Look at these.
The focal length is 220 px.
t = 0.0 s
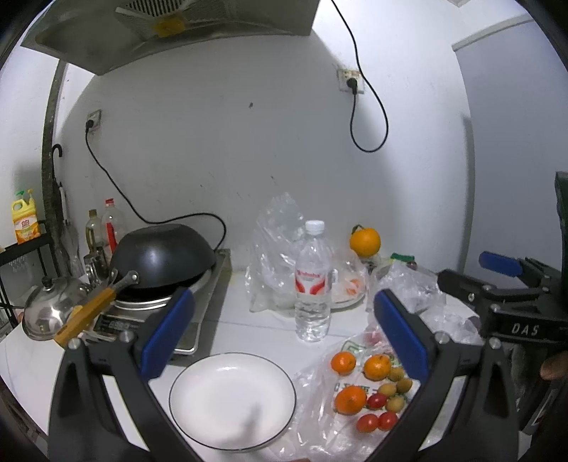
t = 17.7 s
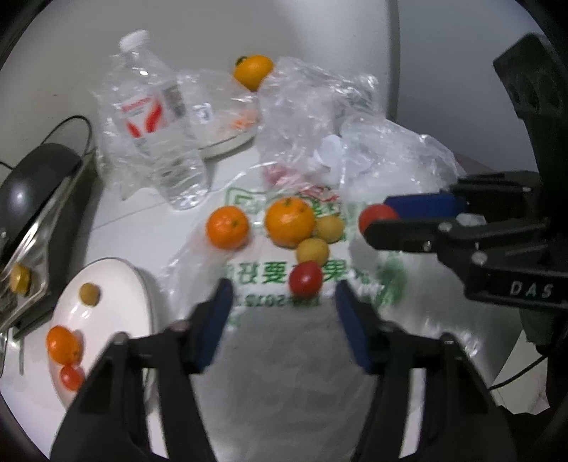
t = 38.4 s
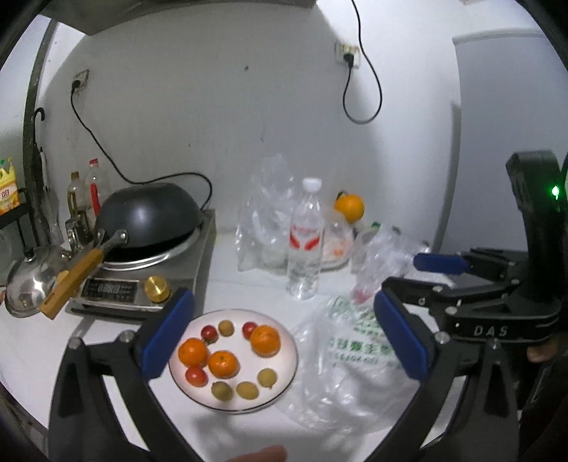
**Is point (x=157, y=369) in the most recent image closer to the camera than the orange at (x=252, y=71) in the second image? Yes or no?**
yes

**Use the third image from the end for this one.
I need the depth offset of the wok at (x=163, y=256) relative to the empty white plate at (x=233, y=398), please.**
around 7.3 in

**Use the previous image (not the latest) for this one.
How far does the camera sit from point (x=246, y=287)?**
around 7.0 in

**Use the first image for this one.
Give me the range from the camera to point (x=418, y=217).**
around 27.6 in

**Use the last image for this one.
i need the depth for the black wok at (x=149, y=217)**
around 15.4 in

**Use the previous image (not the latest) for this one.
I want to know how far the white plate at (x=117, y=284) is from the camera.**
around 6.8 in

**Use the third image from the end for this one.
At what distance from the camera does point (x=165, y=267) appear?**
around 16.3 in

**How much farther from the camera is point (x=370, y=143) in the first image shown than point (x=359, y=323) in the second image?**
22.0 in

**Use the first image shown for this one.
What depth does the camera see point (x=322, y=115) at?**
around 24.2 in

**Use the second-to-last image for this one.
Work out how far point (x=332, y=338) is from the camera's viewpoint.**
around 5.5 in

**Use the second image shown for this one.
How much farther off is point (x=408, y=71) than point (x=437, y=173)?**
around 8.0 in

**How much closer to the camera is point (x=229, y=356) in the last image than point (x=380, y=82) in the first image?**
13.7 in

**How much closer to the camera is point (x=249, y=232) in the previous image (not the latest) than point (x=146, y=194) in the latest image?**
8.5 in

